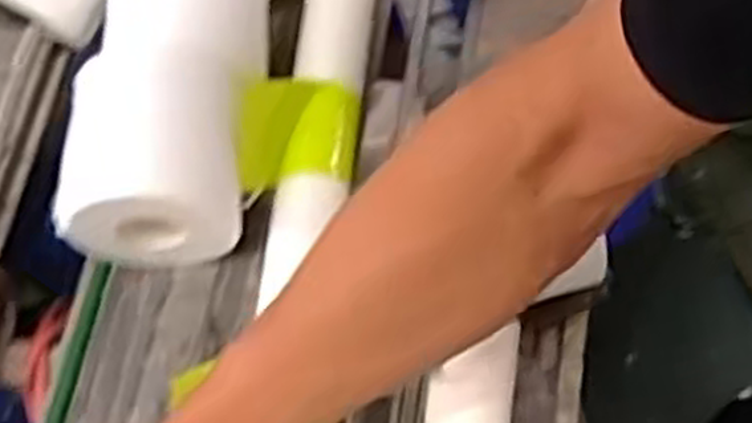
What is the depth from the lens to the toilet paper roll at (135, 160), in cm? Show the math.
Edges: (146, 51), (147, 268)
True size parallel to the image plane: about 13.5 cm
Apparent size = sqrt((147 - 146)^2 + (268 - 51)^2) = 217 px
Focal length: about 1040 px
Depth = focal length * true size / apparent size = 1040 * 13.5 / 217 = 64.7 cm
